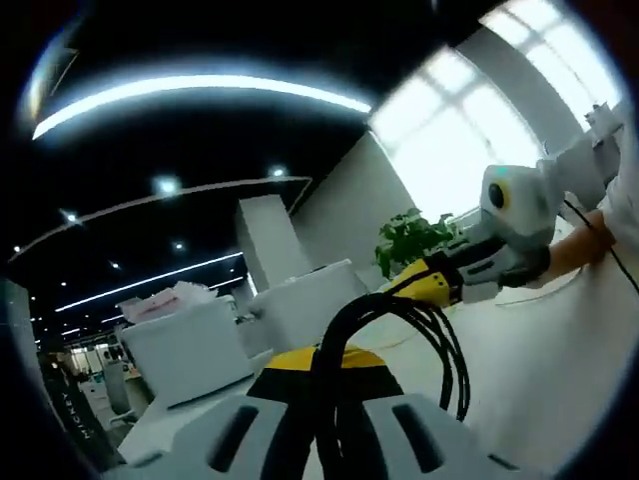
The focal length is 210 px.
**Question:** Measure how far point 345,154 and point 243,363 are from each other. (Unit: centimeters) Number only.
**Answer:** 334.1

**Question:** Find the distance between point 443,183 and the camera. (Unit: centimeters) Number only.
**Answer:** 215.2

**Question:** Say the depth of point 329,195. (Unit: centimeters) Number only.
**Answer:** 371.3

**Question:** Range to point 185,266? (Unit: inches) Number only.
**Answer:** 165.9

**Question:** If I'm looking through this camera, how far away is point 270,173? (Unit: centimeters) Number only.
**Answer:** 312.1

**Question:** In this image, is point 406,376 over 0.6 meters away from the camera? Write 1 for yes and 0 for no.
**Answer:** 0

